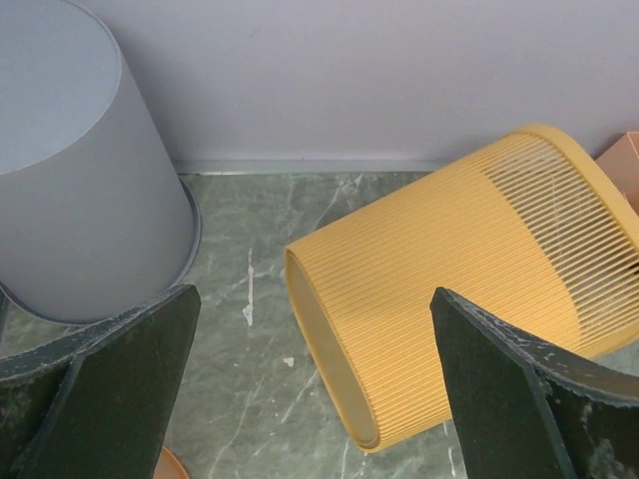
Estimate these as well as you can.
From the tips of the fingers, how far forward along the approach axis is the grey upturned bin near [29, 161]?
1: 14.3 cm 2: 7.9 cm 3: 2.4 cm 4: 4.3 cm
1
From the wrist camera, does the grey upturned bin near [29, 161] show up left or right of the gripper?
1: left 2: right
1
